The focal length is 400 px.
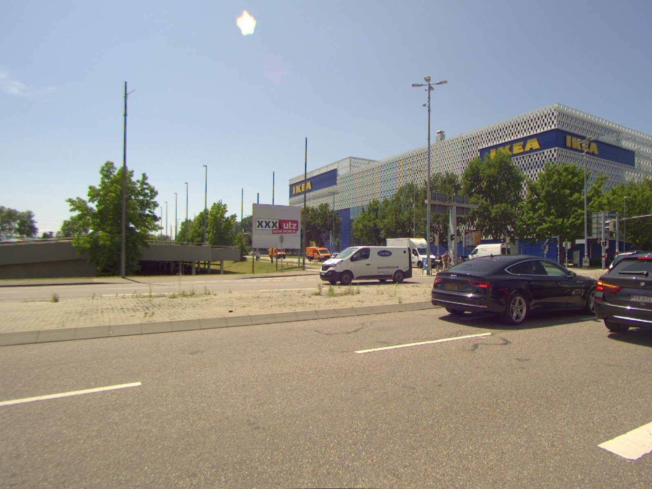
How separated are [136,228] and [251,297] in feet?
66.9

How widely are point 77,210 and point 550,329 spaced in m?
29.1

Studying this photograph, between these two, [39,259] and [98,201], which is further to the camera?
[39,259]

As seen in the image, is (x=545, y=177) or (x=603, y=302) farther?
(x=545, y=177)

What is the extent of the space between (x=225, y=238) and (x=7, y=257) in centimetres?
4598

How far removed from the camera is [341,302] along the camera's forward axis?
378 inches

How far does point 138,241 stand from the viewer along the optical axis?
106 feet

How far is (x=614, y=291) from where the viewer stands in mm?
6415

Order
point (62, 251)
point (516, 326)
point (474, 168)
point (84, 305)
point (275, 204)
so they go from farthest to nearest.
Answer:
point (474, 168) > point (275, 204) > point (62, 251) > point (84, 305) > point (516, 326)

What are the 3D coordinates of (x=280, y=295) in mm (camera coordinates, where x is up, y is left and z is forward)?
(-1344, 1250, 11065)

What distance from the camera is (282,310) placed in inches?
335

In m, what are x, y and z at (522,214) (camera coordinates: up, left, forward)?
(4.62, -31.18, 62.97)

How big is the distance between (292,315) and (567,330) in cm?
527

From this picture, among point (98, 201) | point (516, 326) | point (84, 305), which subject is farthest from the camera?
point (98, 201)

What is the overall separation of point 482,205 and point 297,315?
216ft

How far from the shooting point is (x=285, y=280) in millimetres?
21429

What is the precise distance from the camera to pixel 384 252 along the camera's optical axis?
69.2ft

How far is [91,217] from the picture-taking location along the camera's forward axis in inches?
1084

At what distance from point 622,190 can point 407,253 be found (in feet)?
182

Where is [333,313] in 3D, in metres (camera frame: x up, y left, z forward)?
(-1.49, -0.17, 8.95)

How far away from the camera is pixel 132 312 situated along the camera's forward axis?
784 centimetres

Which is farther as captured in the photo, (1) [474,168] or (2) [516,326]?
(1) [474,168]

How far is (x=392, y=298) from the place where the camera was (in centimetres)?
1039
